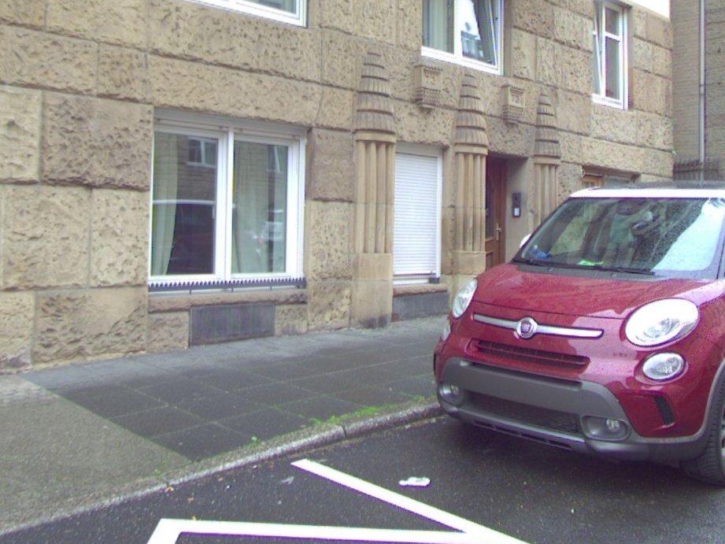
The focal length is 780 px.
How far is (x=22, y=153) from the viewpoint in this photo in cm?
606

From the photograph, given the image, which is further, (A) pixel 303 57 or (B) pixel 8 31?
(A) pixel 303 57

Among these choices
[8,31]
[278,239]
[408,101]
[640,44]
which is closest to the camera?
[8,31]

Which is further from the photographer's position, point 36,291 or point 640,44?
point 640,44

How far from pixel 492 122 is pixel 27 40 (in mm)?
6559

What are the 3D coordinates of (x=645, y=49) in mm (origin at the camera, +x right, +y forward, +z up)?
(4955, 14086, 3790)

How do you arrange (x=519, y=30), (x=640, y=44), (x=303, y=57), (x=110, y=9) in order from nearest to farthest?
(x=110, y=9) → (x=303, y=57) → (x=519, y=30) → (x=640, y=44)

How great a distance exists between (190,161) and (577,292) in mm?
8029

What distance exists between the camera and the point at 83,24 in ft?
20.8

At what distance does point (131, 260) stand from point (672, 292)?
4453 millimetres

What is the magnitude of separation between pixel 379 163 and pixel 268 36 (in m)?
1.96

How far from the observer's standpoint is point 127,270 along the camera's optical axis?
22.5ft

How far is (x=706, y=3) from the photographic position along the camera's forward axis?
1750 cm

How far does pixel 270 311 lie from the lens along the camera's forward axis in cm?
817

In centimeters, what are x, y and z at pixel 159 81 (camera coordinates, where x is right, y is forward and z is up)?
(-188, 697, 169)

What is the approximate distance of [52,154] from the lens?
6235 millimetres

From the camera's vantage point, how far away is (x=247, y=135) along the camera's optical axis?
317 inches

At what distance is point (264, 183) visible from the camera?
889 centimetres

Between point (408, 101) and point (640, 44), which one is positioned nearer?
point (408, 101)

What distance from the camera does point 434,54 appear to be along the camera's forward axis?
1005 cm

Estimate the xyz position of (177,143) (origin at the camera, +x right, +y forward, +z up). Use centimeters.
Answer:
(-235, 966, 156)

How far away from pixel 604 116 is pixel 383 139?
5637 mm

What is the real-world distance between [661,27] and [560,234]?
33.7 feet
